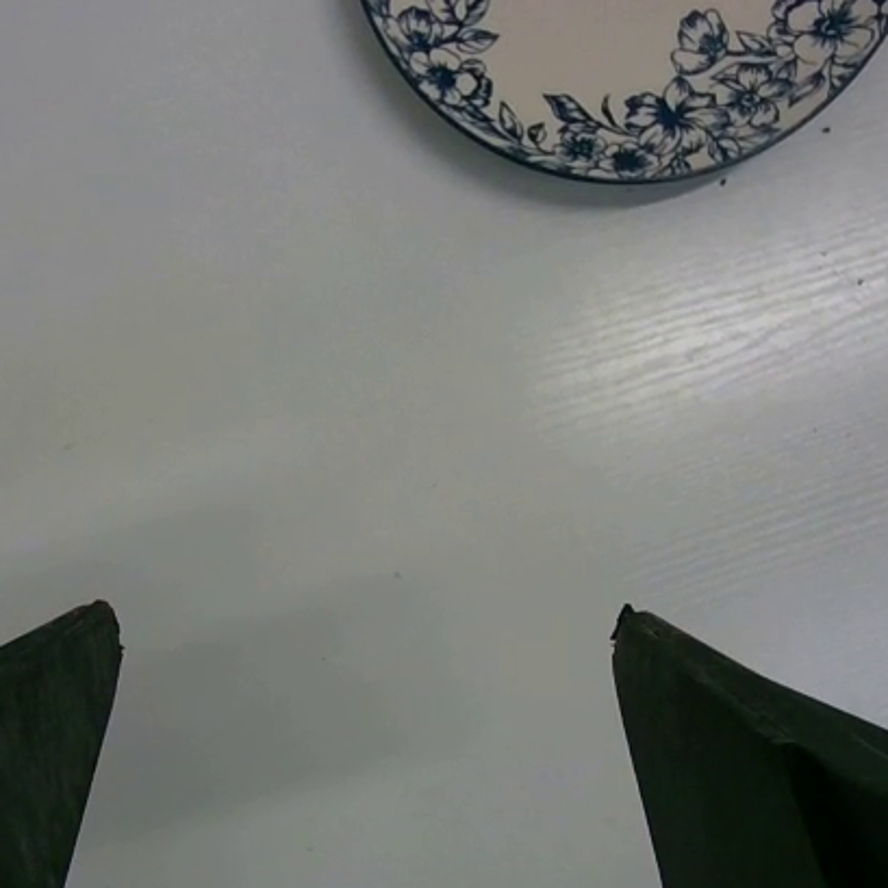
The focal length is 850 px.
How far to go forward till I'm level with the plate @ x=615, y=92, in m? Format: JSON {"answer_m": 0.261}
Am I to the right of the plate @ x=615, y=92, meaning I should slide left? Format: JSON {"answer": false}
